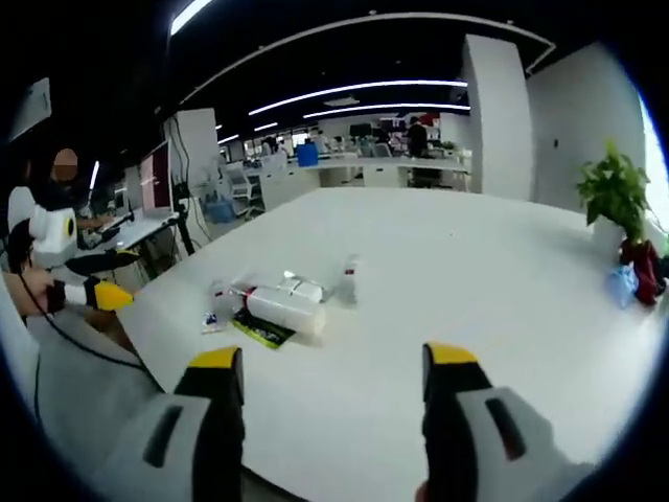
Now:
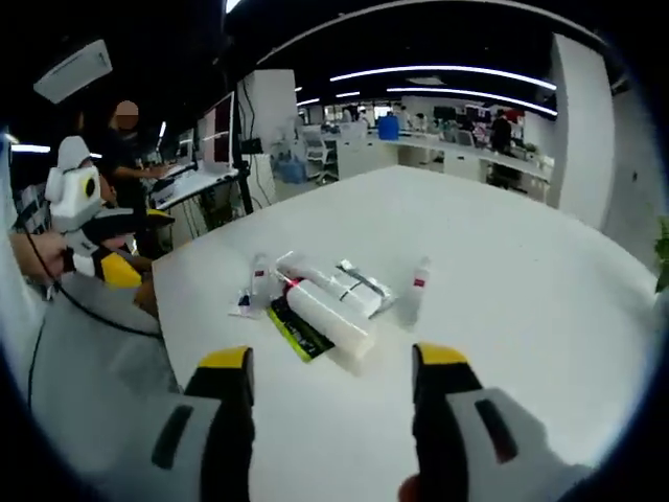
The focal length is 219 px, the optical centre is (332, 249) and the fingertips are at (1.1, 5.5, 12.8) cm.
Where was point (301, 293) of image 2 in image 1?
[256, 300]
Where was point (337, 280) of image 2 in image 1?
[282, 286]
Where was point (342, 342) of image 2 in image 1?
[301, 326]
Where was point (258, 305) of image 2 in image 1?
[224, 319]
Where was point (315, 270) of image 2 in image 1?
[265, 283]
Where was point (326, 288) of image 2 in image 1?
[277, 292]
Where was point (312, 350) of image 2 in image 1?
[277, 340]
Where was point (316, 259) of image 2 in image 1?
[266, 274]
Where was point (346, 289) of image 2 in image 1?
[290, 289]
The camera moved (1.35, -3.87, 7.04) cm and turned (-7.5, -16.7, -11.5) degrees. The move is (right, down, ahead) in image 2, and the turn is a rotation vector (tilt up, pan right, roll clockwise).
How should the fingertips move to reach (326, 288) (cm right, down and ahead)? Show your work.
In image 1: (277, 292)
Lens distortion: small
Without the rotation = (277, 292) rotated by (7.5, 16.7, 11.5) degrees = (338, 257)
Parallax in y = 257 - 288 = -31 px
Pixels from centre = 257 - 249 = 8 px
Depth = (focal length * move down - pixels from centre * move ahead) / parallax = (219 * (-3.87) - 8 * 7.04) / (-31) = (-847.53 - 56.32) / (-31) = -903.85 / (-31) = 29.2 cm
Right of the camera = (x - centre x) * depth / focal length = (326 - 332) * 29.2 / 219 = -0.8 cm
Down from the camera = (y - centre y) * depth / focal length = (288 - 249) * 29.2 / 219 = 5.2 cm
From the fingertips = (right, down, depth) - fingertips = (-0.8, 5.2, 29.2) - (1.1, 5.5, 12.8) = (-1.9, -0.3, 16.4) cm
Between the fingers? no
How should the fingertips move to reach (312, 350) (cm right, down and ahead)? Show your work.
In image 1: (277, 340)
Lens distortion: small
Without the rotation = (277, 340) rotated by (7.5, 16.7, 11.5) degrees = (330, 300)
Parallax in y = 300 - 350 = -50 px
Pixels from centre = 300 - 249 = 51 px
Depth = (focal length * move down - pixels from centre * move ahead) / parallax = (219 * (-3.87) - 51 * 7.04) / (-50) = (-847.53 - 359.04) / (-50) = -1206.57 / (-50) = 24.1 cm
Right of the camera ≈ -2.5 cm
Down from the camera ≈ 12.1 cm
From the fingertips = (right, down, depth) - fingertips = (-2.5, 12.1, 24.1) - (1.1, 5.5, 12.8) = (-3.6, 6.6, 11.3) cm
Between the fingers? no
